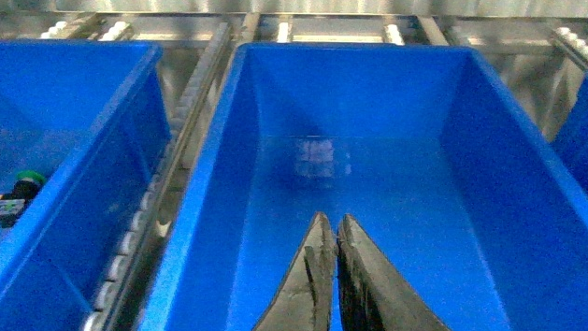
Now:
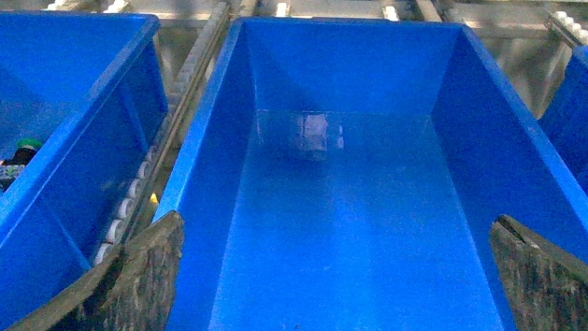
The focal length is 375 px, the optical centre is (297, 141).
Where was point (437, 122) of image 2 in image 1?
[446, 145]
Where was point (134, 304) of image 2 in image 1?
on the gripper
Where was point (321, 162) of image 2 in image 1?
[328, 190]
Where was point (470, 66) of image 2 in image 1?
[480, 91]
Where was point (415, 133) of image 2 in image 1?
[423, 157]
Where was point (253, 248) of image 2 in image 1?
[262, 285]
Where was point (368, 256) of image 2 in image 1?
hidden
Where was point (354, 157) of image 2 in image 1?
[362, 184]
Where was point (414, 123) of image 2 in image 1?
[422, 147]
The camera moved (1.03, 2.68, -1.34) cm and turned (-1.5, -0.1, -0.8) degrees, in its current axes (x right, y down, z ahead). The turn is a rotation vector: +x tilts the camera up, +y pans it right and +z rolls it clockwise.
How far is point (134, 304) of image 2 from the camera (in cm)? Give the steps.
Match in image 1: it moves with the camera, so can't triangulate
Estimated depth ≈ 7.8 cm
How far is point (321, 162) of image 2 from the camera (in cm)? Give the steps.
Match in image 1: (328, 190)
Lens distortion: small
With the camera's turn undone = (328, 190) rotated by (1.5, 0.1, 0.8) degrees = (328, 180)
Shift in y = 180 - 162 = 18 px
Pixels from centre = 180 - 141 = 39 px
Depth = (focal length * move down - pixels from centre * move ahead) / shift = (375 * 2.68 - 39 * (-1.34)) / 18 = (1005 - (-52.26)) / 18 = 1057.26 / 18 = 58.7 cm
